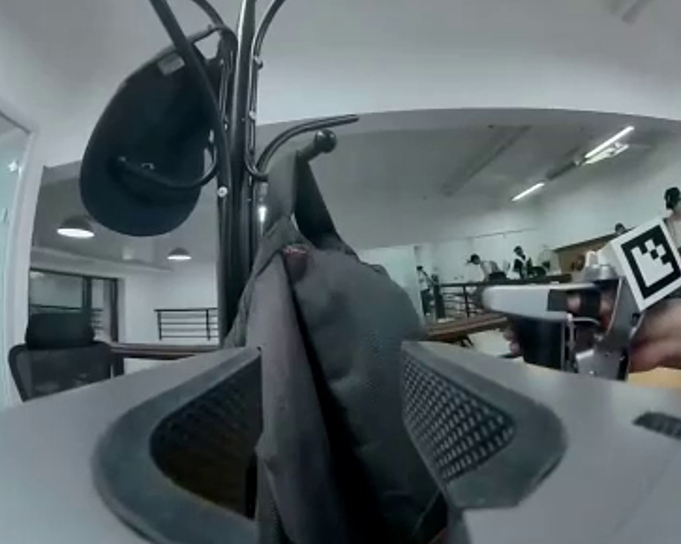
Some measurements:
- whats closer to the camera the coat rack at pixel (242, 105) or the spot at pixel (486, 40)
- the coat rack at pixel (242, 105)
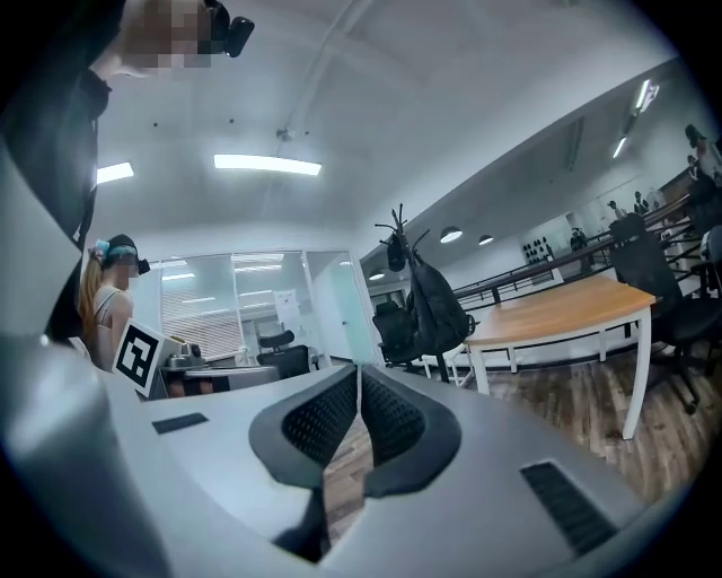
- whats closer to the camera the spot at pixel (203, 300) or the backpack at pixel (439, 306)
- the backpack at pixel (439, 306)
